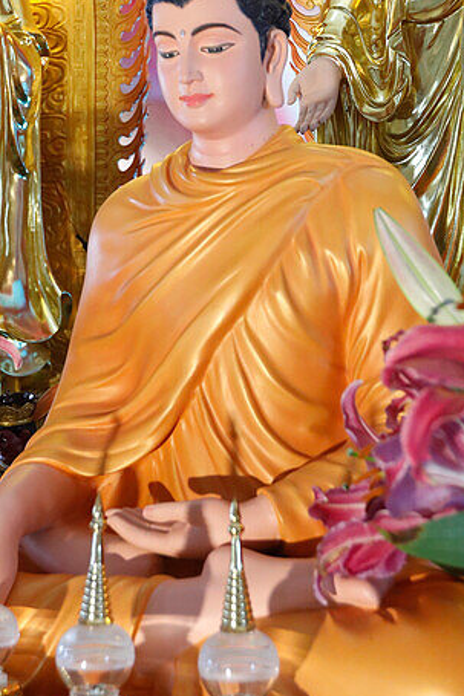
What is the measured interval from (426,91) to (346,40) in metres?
0.21

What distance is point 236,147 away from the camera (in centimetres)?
175

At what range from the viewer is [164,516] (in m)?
1.50

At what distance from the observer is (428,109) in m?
2.87

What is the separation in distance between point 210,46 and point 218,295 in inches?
13.0

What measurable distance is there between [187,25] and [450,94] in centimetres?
131

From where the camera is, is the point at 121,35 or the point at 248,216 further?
the point at 121,35

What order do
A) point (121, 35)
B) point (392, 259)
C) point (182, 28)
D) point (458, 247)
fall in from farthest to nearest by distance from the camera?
point (121, 35)
point (458, 247)
point (182, 28)
point (392, 259)

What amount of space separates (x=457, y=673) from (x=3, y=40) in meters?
2.56

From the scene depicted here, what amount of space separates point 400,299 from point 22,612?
57 cm

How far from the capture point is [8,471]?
1.58 metres

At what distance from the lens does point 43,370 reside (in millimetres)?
3392

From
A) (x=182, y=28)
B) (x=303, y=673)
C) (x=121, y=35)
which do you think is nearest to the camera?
(x=303, y=673)

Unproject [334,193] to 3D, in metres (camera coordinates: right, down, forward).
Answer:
(0.13, -0.20, 1.63)

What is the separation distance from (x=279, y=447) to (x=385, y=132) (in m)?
1.43

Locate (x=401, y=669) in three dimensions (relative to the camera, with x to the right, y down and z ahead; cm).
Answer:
(15, 28, 117)

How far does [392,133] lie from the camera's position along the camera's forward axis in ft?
9.51

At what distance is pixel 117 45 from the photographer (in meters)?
3.55

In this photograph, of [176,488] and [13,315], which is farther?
[13,315]

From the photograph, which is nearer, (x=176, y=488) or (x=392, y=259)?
(x=392, y=259)

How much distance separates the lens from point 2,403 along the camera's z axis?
11.1 ft

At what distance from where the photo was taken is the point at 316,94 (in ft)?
9.13

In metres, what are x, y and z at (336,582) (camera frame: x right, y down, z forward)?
(0.10, 0.22, 1.25)
